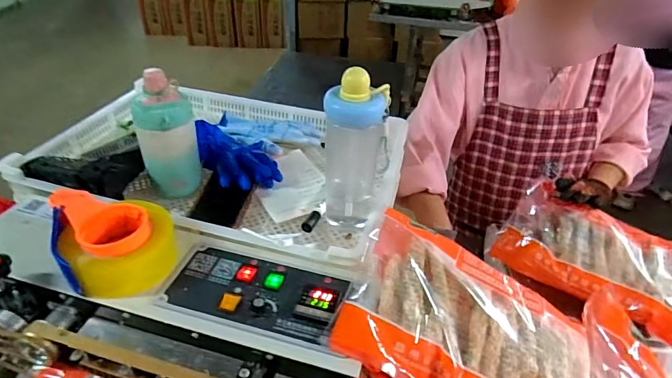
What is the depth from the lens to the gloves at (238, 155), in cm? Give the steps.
Edges: (197, 148), (282, 179)
Physical size parallel to the image plane: about 16.0 cm
Size in pixels = sqrt((282 - 197)^2 + (179 - 148)^2) = 90 px
Focal length: about 440 px
Depth = focal length * physical size / size in pixels = 440 * 16.0 / 90 = 78.2 cm
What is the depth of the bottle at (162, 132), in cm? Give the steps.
Edges: (156, 67), (174, 198)
Physical size parallel to the image plane: about 20.5 cm
Size in pixels = sqrt((174 - 156)^2 + (198 - 67)^2) = 132 px
Depth = focal length * physical size / size in pixels = 440 * 20.5 / 132 = 68.3 cm
